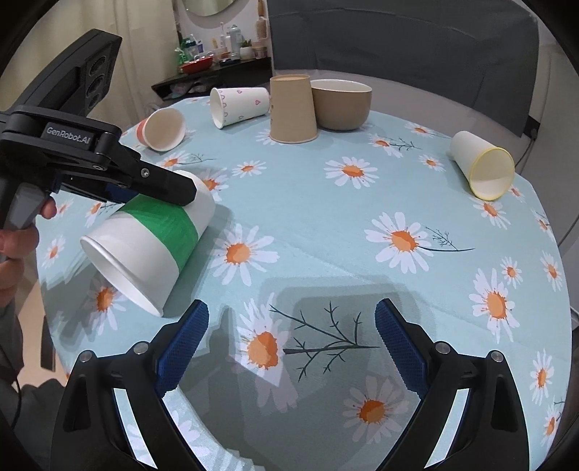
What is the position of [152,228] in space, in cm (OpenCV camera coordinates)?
(-7.8, -0.7, 11.1)

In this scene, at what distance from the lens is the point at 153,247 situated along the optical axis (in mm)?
109

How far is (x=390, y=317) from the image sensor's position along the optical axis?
93mm

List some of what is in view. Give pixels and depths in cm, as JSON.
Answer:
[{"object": "cup", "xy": [152, 238], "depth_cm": 10.9}]

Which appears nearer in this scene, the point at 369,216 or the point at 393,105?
the point at 369,216

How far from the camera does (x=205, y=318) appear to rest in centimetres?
10.8

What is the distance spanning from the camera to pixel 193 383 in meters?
0.10

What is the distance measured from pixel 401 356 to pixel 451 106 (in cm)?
94.3

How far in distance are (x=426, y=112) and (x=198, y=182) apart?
36.25 inches

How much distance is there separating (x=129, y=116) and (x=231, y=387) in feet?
4.71

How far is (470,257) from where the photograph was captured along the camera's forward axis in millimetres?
149

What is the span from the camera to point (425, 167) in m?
0.23

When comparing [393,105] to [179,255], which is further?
[393,105]

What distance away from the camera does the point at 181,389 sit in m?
0.10

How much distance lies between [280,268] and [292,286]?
0.02 meters

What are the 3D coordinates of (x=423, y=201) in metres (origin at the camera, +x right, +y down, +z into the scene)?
(0.137, -0.040, 0.194)

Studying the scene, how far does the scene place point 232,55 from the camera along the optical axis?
2.666 ft

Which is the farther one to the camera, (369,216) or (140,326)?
(369,216)
